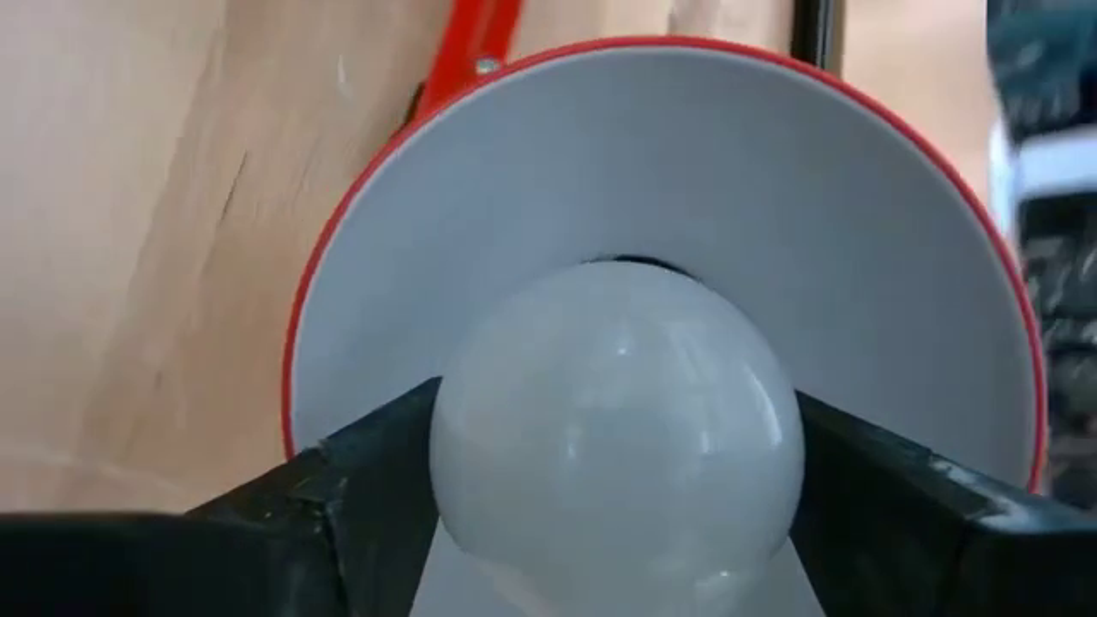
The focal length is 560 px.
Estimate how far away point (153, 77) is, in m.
0.130
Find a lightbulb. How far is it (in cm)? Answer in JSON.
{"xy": [616, 412], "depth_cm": 7.5}
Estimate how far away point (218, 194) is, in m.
0.138
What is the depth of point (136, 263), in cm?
12.6
